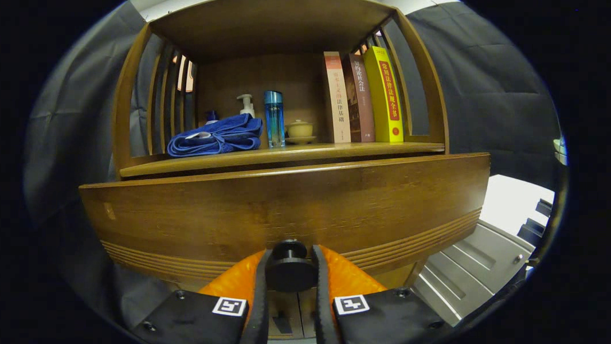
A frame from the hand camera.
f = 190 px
> In this image, is the wooden cabinet near x=285, y=214 over 70 mm away from the camera? Answer yes or no.
yes
> I need to know which of the folded blue towel near x=217, y=137 and the small cup near x=299, y=130 is farther from the camera. Tell me briefly.
The small cup, I'd say.
> Quick one: depth of point x=368, y=51? Tell me briefly.
Around 367 mm.
> Estimate the distance between the camera and point x=367, y=249. Answer in a sentence.
Its depth is about 169 mm.
> Is point x=356, y=175 or point x=241, y=96 the nearer one? Answer in a sentence.
Point x=356, y=175 is closer.
> how far away is the small cup near x=299, y=130 from the folded blue towel near x=217, y=137
Answer in a sentence.
They're about 245 mm apart.
> How far apart, point to point, are the wooden cabinet near x=285, y=214 and point x=367, y=249? Tell me briefly.
Around 94 mm.
> Can you see whether point x=136, y=212 or point x=437, y=185 is farther from the camera? Answer in a sentence.
Point x=437, y=185 is further.
